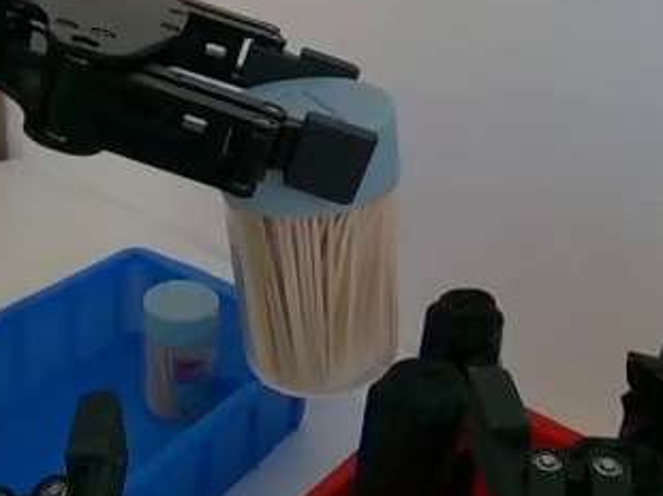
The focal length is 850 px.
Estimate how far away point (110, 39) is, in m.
0.189
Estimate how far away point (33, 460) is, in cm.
51.7
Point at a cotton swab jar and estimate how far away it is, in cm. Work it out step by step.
Location: (315, 264)
Edge pixels: (229, 237), (398, 237)
Apparent size = 398 - 229 = 169 px
True size: about 4.5 cm
Depth = focal length * true size / apparent size = 850 * 4.5 / 169 = 22.6 cm
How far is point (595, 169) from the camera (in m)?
0.530
